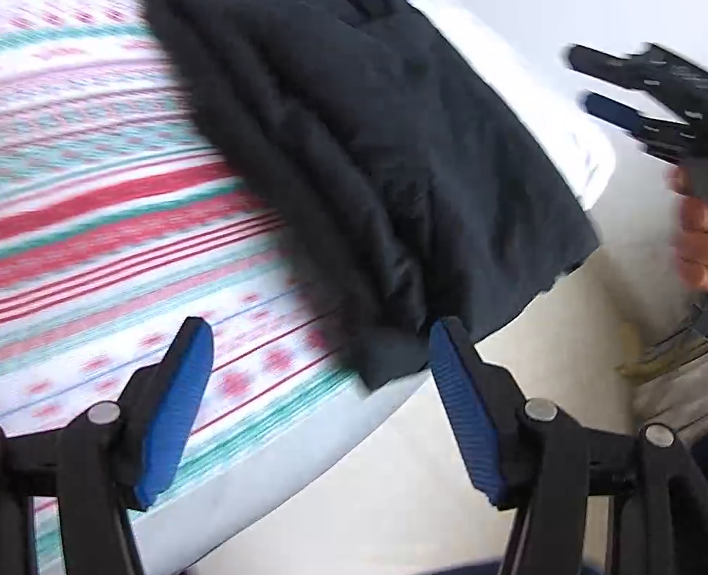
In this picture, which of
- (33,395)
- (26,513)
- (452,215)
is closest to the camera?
(26,513)

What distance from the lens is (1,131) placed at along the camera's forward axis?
18.3 cm

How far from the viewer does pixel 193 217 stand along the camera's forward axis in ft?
0.758

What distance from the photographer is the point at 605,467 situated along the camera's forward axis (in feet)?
0.233

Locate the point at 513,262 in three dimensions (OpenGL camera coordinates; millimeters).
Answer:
(90, 12, -237)

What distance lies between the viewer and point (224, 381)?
200 millimetres

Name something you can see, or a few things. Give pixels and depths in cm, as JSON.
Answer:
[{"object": "folded black padded jacket", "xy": [373, 167], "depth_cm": 20.9}]

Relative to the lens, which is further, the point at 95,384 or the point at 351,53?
the point at 351,53

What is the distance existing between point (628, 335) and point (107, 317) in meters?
1.645

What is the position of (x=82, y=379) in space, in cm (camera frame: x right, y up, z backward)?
(-11.6, -4.4, -16.3)

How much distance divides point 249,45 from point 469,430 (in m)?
0.252

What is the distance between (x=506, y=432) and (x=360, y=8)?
424 millimetres

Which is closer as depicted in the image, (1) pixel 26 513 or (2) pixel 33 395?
(1) pixel 26 513

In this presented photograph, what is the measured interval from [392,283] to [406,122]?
0.092m

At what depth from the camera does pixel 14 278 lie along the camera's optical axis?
0.159 metres

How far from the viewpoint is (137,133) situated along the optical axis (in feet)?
0.779

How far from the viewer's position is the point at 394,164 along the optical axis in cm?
20.9

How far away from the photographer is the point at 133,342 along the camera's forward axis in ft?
0.602
